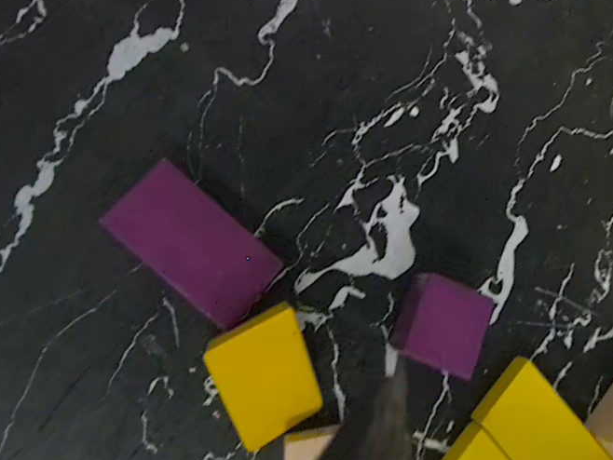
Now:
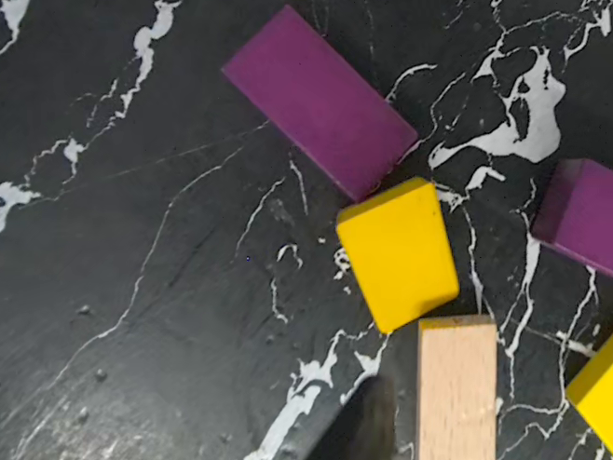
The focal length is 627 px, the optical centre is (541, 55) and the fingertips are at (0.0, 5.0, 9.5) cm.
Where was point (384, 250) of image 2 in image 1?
[251, 373]
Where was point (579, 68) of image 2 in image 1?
[431, 192]
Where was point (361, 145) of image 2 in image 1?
[231, 278]
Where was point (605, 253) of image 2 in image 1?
[449, 357]
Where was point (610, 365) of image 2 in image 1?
[459, 458]
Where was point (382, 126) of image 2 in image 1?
[250, 258]
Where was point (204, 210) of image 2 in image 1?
[77, 353]
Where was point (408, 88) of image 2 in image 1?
[276, 222]
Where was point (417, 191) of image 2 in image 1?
[281, 315]
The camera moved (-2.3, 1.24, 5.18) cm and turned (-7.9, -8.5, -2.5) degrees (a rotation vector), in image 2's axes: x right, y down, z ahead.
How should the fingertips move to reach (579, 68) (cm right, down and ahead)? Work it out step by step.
In image 1: (431, 192)
Lens distortion: small
Without the rotation = (431, 192) rotated by (7.9, 8.5, 2.5) degrees = (523, 99)
Parallax in x = 523 - 579 = -56 px
Pixels from centre = 523 - 541 = -18 px
Depth = (focal length × move right - pixels from centre × move ahead) / parallax = (627 × (-2.3) - (-18) × 5.18) / (-56) = (-1442.1 - (-93.24)) / (-56) = -1348.86 / (-56) = 24.1 cm
Right of the camera = (x - centre x) × depth / focal length = (579 - 541) × 24.1 / 627 = 1.5 cm
Down from the camera = (y - centre y) × depth / focal length = (68 - 55) × 24.1 / 627 = 0.5 cm
From the fingertips = (right, down, depth) - fingertips = (1.5, 0.5, 24.1) - (0.0, 5.0, 9.5) = (1.5, -4.5, 14.6) cm
Would the fingertips close on that exact spot? no
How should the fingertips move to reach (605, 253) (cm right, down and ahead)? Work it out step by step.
In image 1: (449, 357)
Lens distortion: small
Without the rotation = (449, 357) rotated by (7.9, 8.5, 2.5) degrees = (535, 252)
Parallax in x = 535 - 605 = -70 px
Pixels from centre = 535 - 541 = -6 px
Depth = (focal length × move right - pixels from centre × move ahead) / parallax = (627 × (-2.3) - (-6) × 5.18) / (-70) = (-1442.1 - (-31.08)) / (-70) = -1411.02 / (-70) = 20.2 cm
Right of the camera ≈ 2.1 cm
Down from the camera ≈ 6.0 cm
From the fingertips = (right, down, depth) - fingertips = (2.1, 6.0, 20.2) - (0.0, 5.0, 9.5) = (2.1, 1.0, 10.7) cm
Would the fingertips close on that exact spot? no
